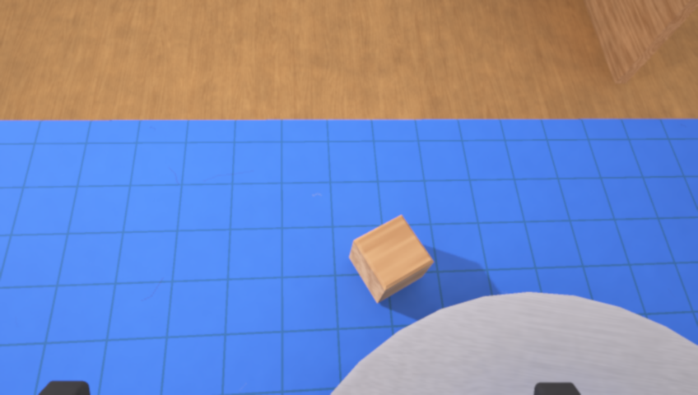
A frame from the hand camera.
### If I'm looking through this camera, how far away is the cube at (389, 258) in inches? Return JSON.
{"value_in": 7.2}

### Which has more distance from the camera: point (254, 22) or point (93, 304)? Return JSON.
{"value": "point (254, 22)"}

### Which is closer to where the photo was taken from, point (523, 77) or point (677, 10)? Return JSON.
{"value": "point (677, 10)"}

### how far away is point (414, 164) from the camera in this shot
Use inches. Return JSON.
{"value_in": 9.0}

